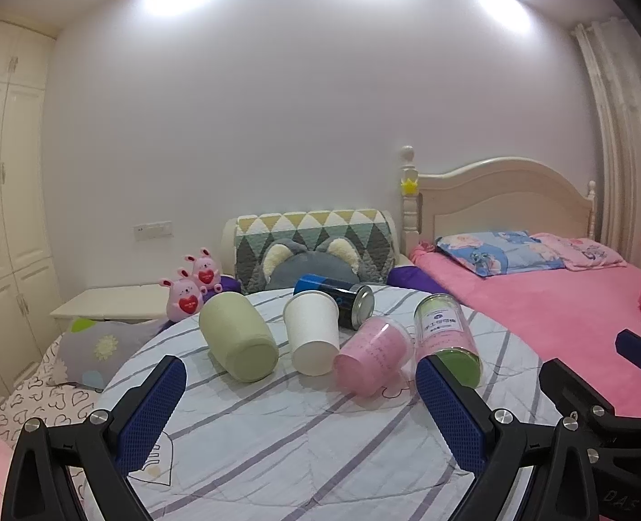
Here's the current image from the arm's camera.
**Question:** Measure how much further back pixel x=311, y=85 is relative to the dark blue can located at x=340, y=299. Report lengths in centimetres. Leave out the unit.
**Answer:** 75.2

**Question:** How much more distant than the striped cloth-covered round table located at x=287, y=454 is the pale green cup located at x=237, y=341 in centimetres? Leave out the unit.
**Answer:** 8.2

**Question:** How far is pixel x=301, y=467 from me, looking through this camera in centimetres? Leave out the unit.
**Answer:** 17.1

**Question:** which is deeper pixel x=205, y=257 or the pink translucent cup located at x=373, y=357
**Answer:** pixel x=205, y=257

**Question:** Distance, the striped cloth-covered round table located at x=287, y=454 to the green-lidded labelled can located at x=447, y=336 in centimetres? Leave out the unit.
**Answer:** 17.7

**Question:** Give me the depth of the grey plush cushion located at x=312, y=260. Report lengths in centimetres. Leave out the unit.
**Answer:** 100.6

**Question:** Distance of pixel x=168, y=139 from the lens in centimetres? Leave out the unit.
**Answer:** 114.3

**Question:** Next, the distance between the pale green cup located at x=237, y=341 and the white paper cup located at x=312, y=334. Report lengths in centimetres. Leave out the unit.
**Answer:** 7.8

